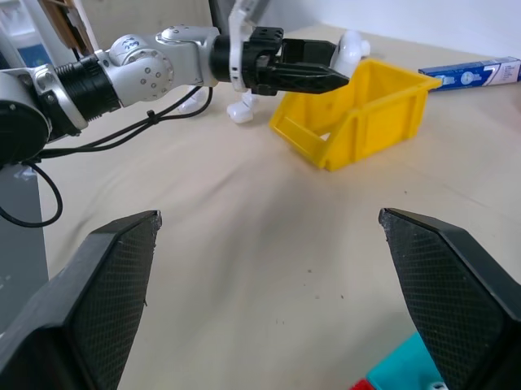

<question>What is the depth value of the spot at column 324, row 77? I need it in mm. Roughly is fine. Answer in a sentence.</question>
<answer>It's 285mm away.</answer>
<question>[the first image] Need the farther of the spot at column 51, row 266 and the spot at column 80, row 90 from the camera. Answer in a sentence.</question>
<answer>The spot at column 51, row 266 is the farther one.</answer>
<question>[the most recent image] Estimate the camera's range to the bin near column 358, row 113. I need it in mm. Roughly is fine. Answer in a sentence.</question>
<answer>It's roughly 345mm from the lens.</answer>
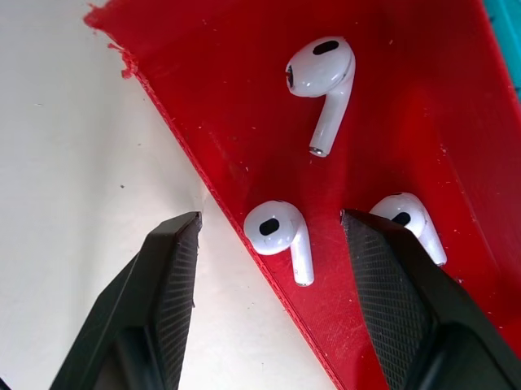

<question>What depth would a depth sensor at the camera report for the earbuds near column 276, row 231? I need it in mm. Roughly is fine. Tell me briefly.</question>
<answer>Depth: 98mm.</answer>
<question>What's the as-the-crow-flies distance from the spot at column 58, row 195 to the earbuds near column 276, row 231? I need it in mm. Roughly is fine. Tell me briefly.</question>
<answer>Approximately 82mm.</answer>
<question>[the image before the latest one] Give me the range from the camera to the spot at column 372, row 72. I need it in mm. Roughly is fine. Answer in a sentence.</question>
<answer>The spot at column 372, row 72 sits about 471mm away.</answer>
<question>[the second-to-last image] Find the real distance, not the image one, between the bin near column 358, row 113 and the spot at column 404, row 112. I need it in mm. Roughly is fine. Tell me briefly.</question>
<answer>About 85mm apart.</answer>
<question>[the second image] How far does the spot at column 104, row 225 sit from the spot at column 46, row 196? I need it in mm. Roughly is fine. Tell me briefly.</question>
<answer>23mm or so.</answer>
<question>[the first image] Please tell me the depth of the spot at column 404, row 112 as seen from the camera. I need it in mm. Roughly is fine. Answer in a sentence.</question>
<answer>Its depth is about 389mm.</answer>
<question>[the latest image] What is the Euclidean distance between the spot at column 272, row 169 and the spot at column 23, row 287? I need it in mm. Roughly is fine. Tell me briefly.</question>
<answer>Roughly 102mm in a straight line.</answer>
